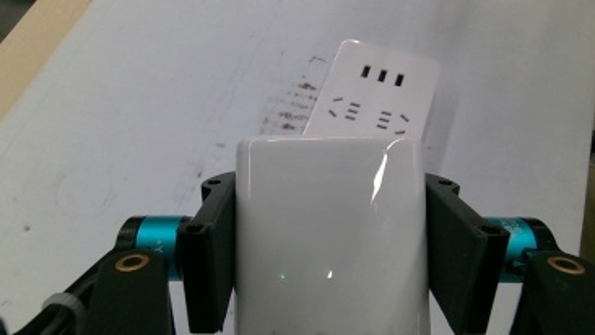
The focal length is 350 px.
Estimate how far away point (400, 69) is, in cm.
28.8
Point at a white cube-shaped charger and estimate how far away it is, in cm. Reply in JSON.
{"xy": [334, 267], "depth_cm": 7.5}
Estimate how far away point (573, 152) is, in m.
0.28
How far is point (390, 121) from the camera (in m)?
0.27
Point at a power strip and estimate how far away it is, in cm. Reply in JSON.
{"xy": [379, 88], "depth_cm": 28.3}
